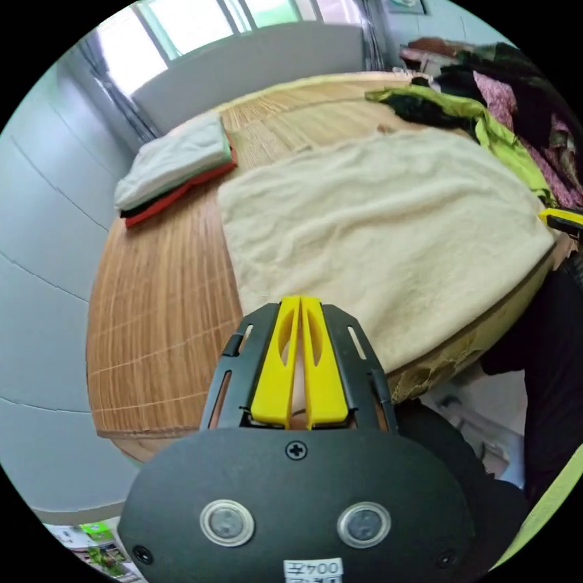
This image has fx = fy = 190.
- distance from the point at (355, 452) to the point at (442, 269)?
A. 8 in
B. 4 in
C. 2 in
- A
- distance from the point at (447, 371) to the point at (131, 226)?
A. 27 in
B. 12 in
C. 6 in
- A
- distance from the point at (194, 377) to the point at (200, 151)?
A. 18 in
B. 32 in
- A
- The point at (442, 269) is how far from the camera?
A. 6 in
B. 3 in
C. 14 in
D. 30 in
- A
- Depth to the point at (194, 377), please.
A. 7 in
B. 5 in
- A
